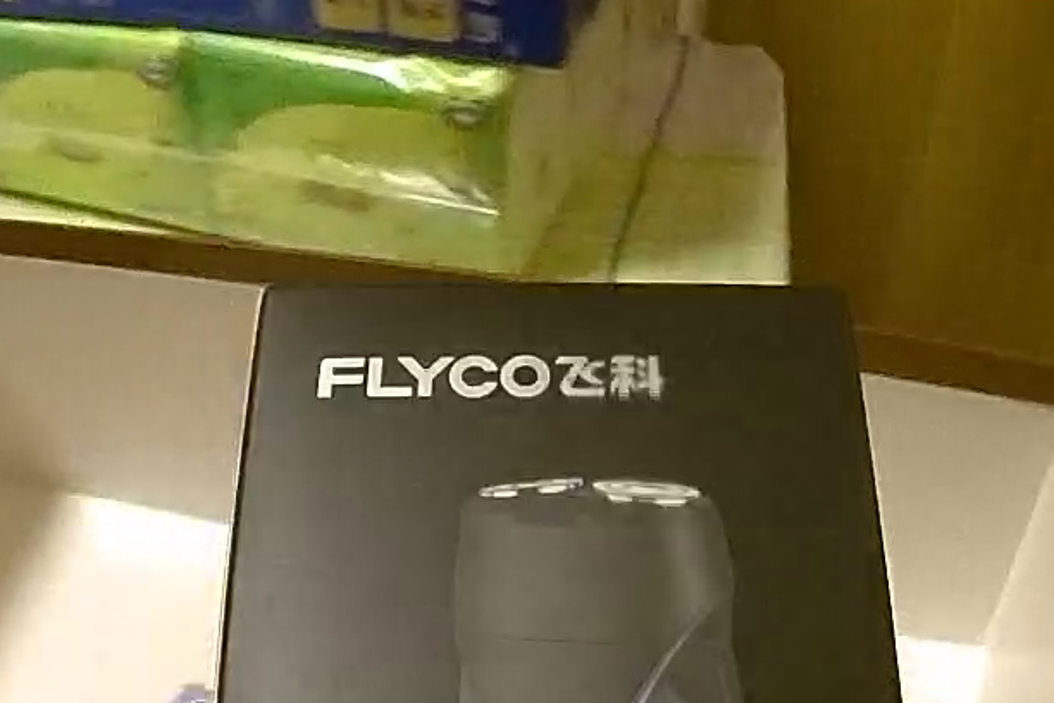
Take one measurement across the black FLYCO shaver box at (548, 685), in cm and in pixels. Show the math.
Physical span: about 6.7 cm
Endpoints: (221, 685), (896, 685)
Apparent span = 896 - 221 = 675 px
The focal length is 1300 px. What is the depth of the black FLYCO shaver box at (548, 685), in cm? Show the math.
Depth = focal length * physical span / apparent span = 1300 * 6.7 / 675 = 12.9 cm
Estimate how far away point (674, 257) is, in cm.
51.9
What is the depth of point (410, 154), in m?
0.458
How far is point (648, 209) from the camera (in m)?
0.543
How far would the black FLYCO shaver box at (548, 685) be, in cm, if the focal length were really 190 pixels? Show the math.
Depth = focal length * physical span / apparent span = 190 * 6.7 / 675 = 1.9 cm
